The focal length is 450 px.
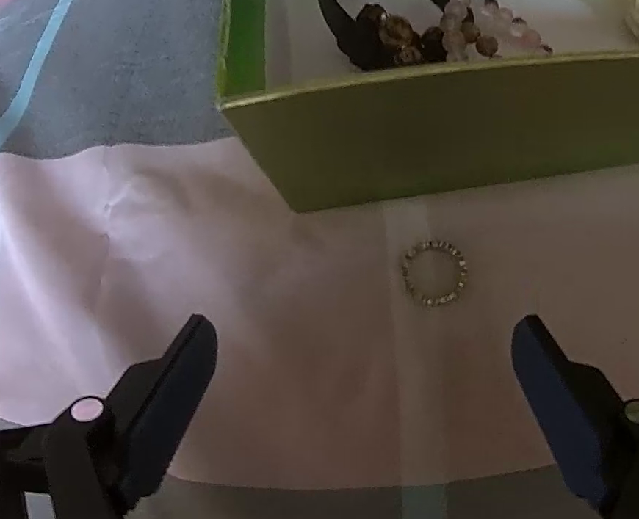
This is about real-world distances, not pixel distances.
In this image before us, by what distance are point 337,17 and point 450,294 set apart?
10.7cm

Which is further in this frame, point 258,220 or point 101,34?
point 101,34

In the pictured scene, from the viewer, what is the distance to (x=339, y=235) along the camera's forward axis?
0.154 meters

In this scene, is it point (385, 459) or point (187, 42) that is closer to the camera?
point (385, 459)

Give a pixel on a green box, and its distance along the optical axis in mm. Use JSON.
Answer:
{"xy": [546, 155], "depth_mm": 127}

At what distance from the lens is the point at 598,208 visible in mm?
138

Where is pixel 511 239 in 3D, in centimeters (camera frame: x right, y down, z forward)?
(6.4, -0.6, 14.3)

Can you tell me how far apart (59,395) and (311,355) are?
0.363ft

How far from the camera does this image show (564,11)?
15.8cm

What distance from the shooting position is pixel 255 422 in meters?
0.145

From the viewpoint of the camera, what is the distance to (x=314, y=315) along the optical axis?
0.150 metres

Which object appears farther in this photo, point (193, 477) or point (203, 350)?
point (193, 477)

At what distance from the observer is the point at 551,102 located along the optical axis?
3.75 inches

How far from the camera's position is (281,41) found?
6.63 inches

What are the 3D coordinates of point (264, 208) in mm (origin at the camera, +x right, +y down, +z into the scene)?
(-20, -18, 162)

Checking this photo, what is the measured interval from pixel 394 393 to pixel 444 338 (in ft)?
0.079

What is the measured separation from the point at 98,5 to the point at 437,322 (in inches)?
9.95

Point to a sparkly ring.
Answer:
(433, 275)

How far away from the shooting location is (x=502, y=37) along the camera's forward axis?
0.481ft
